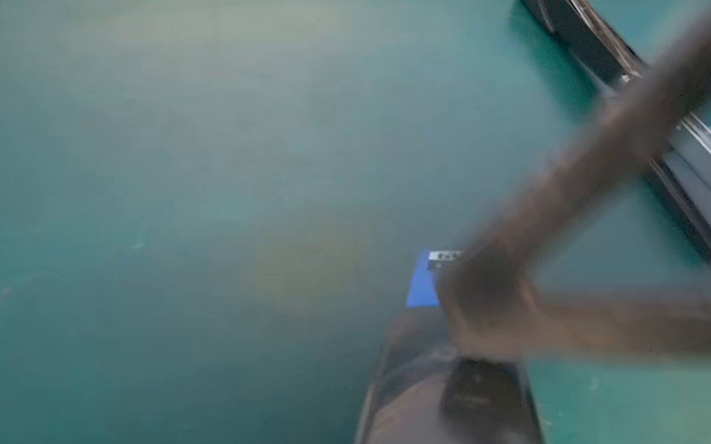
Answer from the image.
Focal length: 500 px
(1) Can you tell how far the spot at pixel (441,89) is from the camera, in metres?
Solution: ~0.291 m
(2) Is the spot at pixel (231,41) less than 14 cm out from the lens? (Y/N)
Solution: N
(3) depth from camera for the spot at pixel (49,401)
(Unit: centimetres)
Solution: ~17.2 cm
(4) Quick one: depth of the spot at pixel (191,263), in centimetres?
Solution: ~20.7 cm
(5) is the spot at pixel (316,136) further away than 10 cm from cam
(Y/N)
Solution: Y
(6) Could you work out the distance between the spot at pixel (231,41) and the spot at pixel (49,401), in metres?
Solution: ~0.193 m
